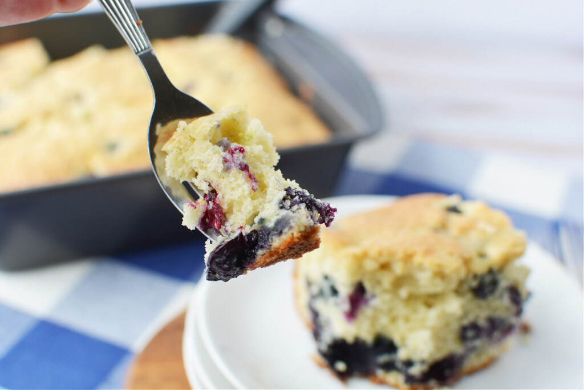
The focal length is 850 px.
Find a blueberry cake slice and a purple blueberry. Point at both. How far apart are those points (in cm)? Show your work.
Blueberry cake slice: pixel (243, 195), depth ≈ 24.3 cm
Purple blueberry: pixel (310, 205), depth ≈ 23.6 cm
Offset in the image plane ≈ 1.9 cm
Depth offset = 24.3 − 23.6 = 0.7 cm
Straight-line distance = √(offset in the image plane² + depth offset²) = √(1.9² + 0.7²) = 2.0 cm
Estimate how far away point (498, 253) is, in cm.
32.5
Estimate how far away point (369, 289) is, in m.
0.324
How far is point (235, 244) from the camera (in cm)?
23.3
